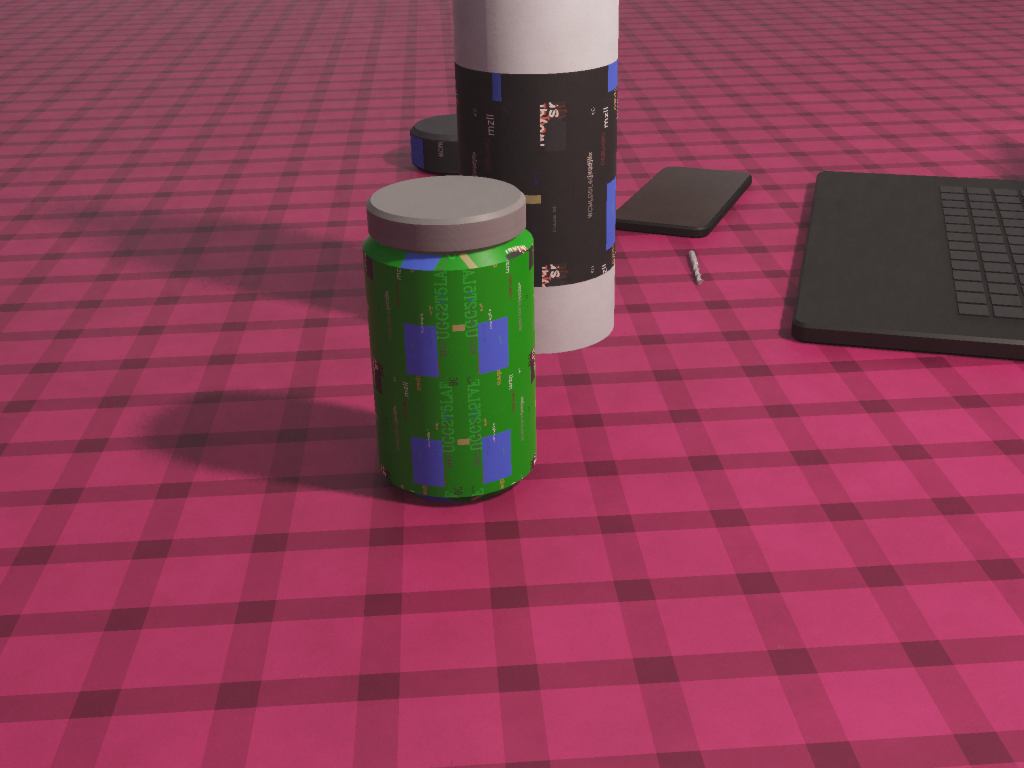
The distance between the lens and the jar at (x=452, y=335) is 50 centimeters.
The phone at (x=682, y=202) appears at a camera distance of 91 centimeters.
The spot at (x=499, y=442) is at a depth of 53 centimeters.
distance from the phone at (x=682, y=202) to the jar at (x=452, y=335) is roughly 45 centimeters
